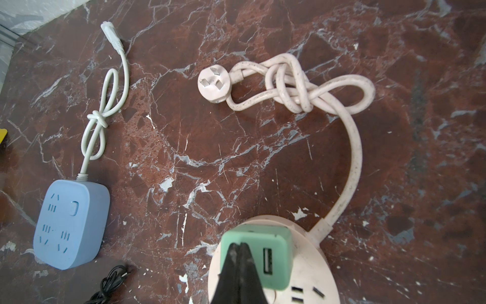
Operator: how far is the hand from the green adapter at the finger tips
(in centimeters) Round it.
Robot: 2
